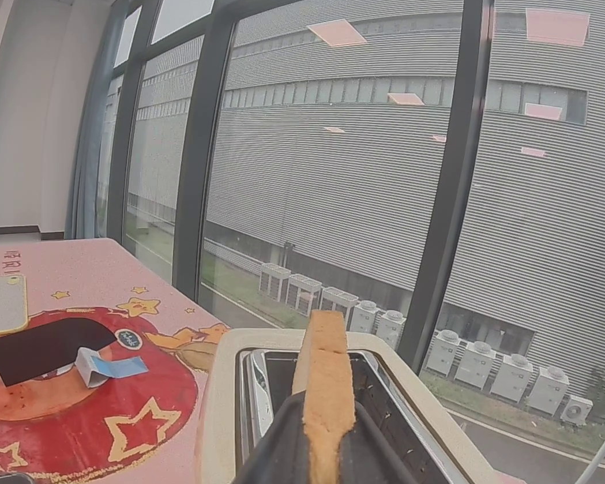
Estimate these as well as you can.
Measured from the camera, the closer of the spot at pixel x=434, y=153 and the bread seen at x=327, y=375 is the bread seen at x=327, y=375.
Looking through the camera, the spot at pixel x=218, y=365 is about 17.0cm away.
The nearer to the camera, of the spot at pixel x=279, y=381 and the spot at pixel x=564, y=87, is the spot at pixel x=279, y=381.
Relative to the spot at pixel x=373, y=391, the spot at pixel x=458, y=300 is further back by 75.3cm.
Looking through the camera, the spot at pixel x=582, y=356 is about 67.1cm away.
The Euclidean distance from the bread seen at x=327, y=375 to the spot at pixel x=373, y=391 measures 9.9cm.
